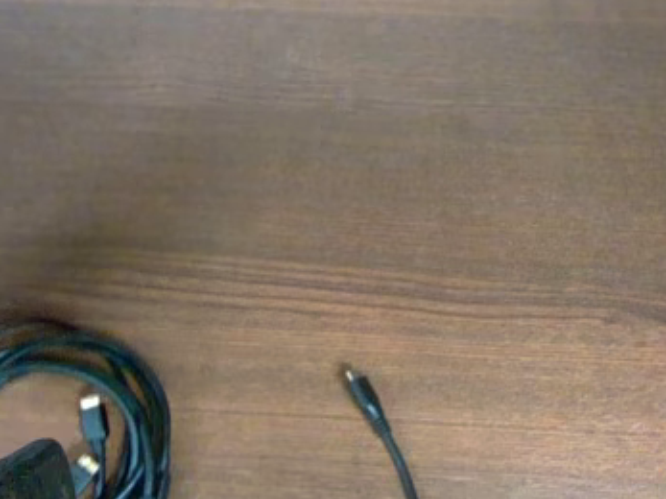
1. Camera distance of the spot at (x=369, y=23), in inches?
Roughly 21.2 in from the viewpoint.
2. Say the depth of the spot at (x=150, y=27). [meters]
The spot at (x=150, y=27) sits about 0.545 m away.
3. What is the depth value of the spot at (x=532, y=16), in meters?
0.537 m from the camera.
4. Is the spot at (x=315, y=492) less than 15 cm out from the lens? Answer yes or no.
no
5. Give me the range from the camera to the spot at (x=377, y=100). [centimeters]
It's 50.1 cm away.
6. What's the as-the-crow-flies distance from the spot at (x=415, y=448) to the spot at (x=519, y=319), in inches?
Looks like 4.4 in.
